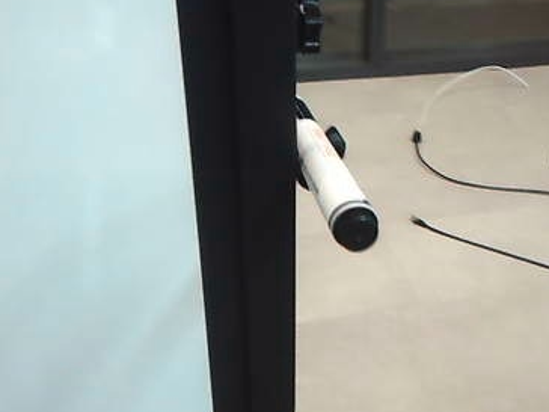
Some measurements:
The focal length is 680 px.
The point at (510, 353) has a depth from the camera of 4.3 ft.
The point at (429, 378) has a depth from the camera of 4.1 ft.
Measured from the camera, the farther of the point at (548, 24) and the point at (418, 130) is the point at (548, 24).
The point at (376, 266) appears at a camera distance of 5.1 ft.
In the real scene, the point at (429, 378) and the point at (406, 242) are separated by 1.5 ft, point to point.
